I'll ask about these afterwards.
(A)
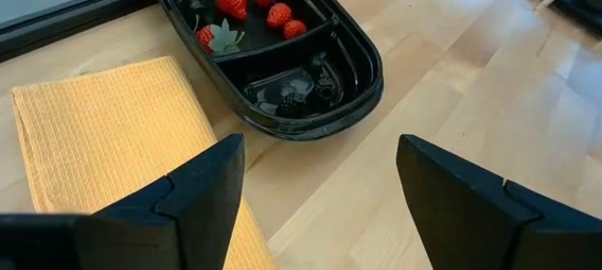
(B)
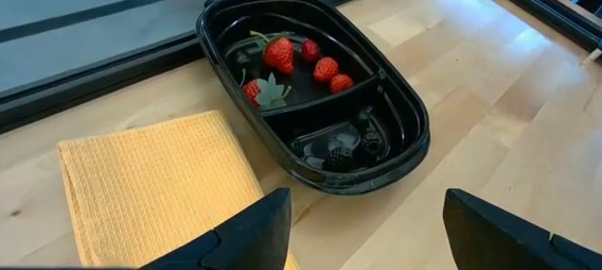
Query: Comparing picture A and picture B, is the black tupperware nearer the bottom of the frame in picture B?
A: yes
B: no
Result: A
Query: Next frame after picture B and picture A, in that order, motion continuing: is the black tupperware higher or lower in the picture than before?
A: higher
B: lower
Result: A
